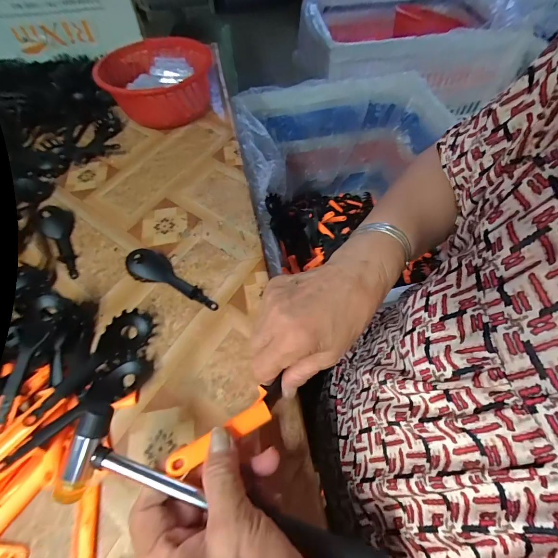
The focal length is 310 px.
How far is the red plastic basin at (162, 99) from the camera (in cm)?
52.3
